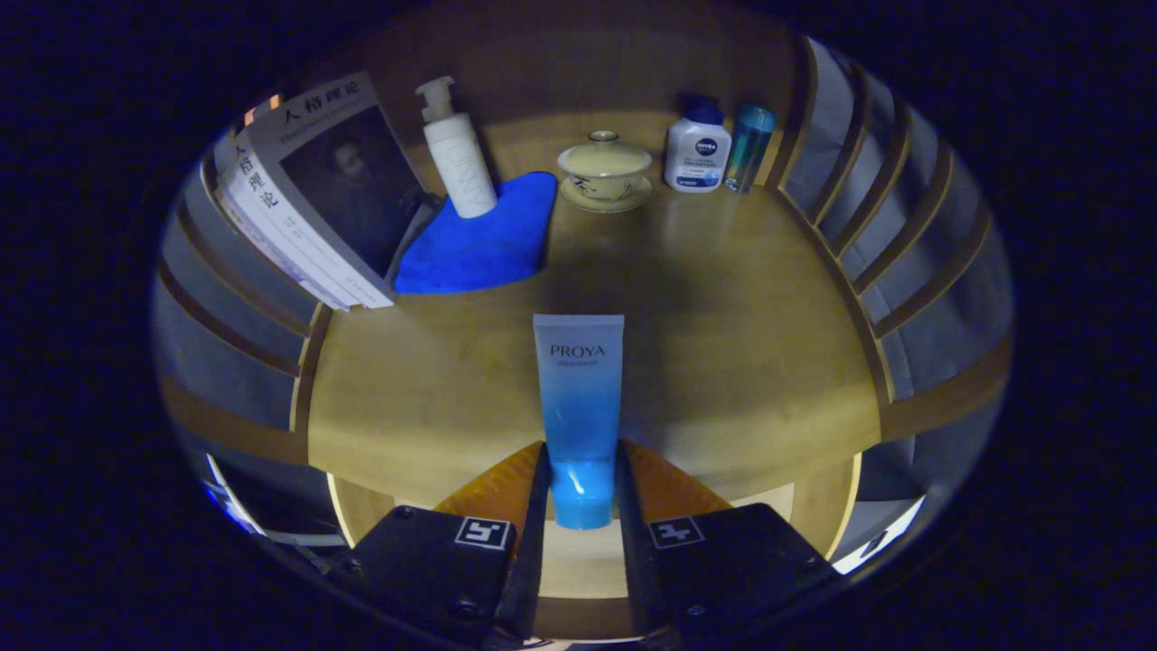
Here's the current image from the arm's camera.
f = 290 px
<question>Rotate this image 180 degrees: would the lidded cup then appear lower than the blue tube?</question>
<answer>yes</answer>
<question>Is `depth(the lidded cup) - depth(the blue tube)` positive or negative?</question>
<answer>positive</answer>
